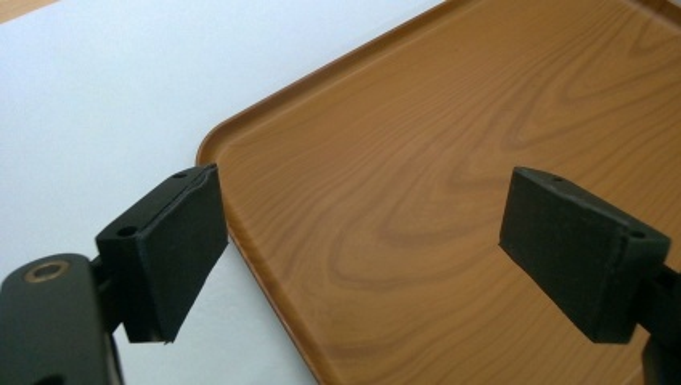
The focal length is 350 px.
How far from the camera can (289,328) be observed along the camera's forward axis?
0.591ft

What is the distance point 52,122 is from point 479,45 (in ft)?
1.08

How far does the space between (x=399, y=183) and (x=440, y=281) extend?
0.07 metres

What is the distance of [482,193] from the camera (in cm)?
21.8

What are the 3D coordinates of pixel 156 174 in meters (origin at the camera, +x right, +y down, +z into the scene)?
(-0.125, -0.013, 0.236)

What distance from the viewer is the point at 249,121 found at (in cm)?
24.5

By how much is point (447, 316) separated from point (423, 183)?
3.18 inches

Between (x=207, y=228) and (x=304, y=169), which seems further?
(x=304, y=169)

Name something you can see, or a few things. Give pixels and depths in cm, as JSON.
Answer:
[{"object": "white table", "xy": [97, 97], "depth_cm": 26.7}, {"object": "tray", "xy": [416, 161], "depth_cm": 22.9}]

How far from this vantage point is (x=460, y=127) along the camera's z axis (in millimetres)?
240

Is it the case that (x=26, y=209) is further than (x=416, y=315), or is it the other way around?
(x=26, y=209)

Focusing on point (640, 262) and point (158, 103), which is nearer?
point (640, 262)

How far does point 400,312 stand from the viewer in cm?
19.1

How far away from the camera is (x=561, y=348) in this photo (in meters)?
0.18

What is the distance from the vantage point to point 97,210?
22.5 cm

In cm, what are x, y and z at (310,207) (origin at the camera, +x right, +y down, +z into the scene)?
(-1.9, 0.9, 21.8)

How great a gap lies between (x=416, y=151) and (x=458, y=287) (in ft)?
0.30

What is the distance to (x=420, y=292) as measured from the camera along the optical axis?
19.5 cm
